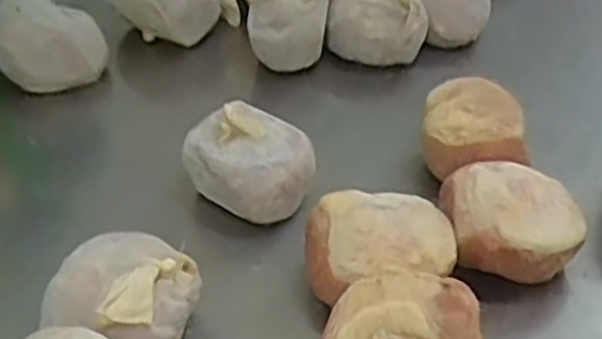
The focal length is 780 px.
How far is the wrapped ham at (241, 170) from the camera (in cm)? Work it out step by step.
Edges: (188, 132), (308, 192)
Physical size ≈ 14.5 cm
Size in the image = sqrt((308 - 188)^2 + (192 - 132)^2) = 134 px
Distance = focal length * physical size / size in the image = 780 * 14.5 / 134 = 84.4 cm
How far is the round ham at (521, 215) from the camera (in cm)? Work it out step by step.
Edges: (443, 212), (582, 212)
Physical size ≈ 13.5 cm
Size in the image = 582 - 443 = 139 px
Distance = focal length * physical size / size in the image = 780 * 13.5 / 139 = 75.8 cm
